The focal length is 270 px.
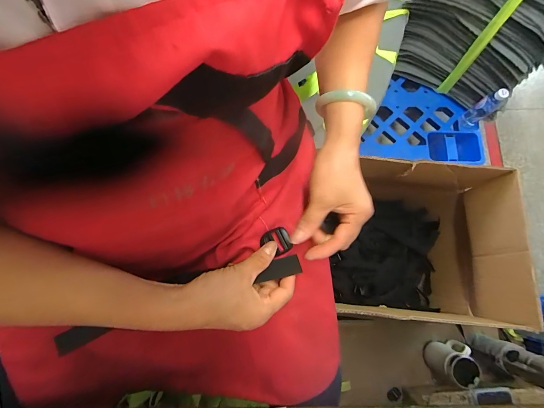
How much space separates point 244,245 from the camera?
325 millimetres

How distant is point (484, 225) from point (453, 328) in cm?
34.9

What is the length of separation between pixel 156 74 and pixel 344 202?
0.709 feet

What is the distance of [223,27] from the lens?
0.14 metres

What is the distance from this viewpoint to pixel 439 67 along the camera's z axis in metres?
0.98

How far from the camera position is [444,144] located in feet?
3.36

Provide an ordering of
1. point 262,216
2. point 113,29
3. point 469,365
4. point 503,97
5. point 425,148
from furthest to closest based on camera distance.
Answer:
point 425,148 → point 503,97 → point 469,365 → point 262,216 → point 113,29

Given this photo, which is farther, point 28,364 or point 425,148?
point 425,148

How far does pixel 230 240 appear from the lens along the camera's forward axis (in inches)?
12.60

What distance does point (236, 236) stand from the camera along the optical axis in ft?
1.05

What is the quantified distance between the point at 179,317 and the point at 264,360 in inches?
6.52

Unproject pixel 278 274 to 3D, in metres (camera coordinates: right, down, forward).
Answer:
(0.008, 0.085, 0.327)

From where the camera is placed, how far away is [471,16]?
78.5cm

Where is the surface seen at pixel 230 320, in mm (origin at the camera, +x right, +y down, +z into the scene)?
(-41, 114, 265)

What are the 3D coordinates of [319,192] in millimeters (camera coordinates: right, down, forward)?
(52, -13, 299)

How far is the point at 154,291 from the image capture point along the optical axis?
0.26m

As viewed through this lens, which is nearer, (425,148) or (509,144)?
(425,148)

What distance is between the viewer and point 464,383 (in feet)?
2.19

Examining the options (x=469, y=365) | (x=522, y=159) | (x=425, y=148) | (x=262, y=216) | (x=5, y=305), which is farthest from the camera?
(x=522, y=159)

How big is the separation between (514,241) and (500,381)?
0.49 metres

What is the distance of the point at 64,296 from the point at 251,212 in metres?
0.19

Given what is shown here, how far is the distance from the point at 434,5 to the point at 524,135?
0.73 metres

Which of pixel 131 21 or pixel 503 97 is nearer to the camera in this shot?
pixel 131 21
